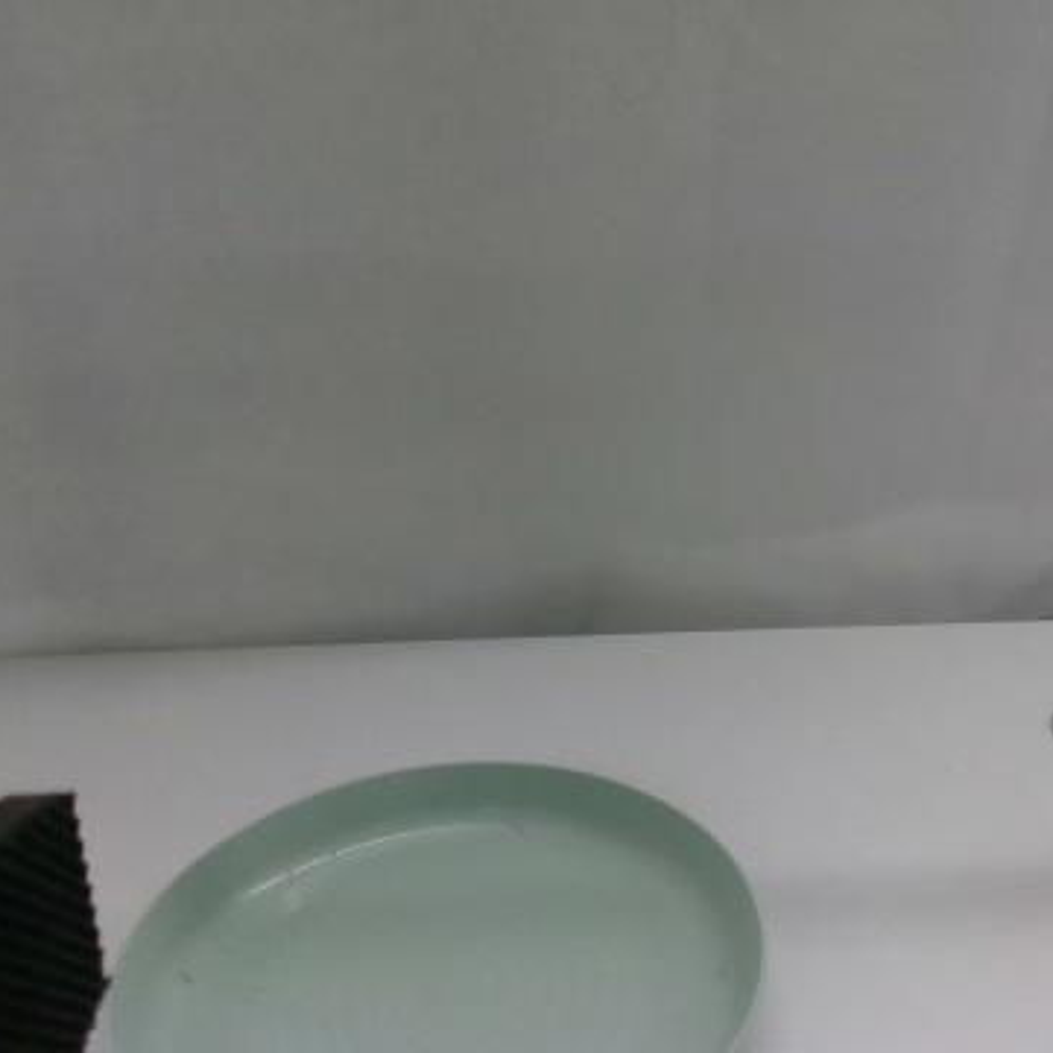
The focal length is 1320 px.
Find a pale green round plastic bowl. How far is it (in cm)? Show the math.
Location: (487, 908)
Edges: (153, 908), (753, 908)
Size in the image = 753 - 153 = 600 px
Real size ~ 18.4 cm
Distance from the camera = focal length * real size / size in the image = 1320 * 18.4 / 600 = 40.5 cm
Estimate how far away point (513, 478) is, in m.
0.60
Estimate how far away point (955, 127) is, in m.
0.55
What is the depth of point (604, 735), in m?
0.53
